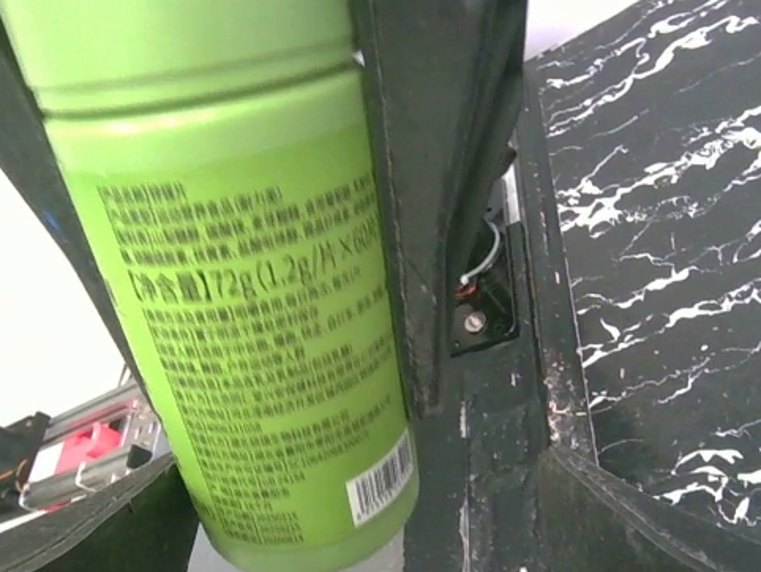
I need to center on the green cap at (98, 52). Shift left or right?
For the green cap, it's left.

How far do I need to slide sideways to line up with the bottle? Report lengths in centimeters.
1.9 cm to the left, roughly.

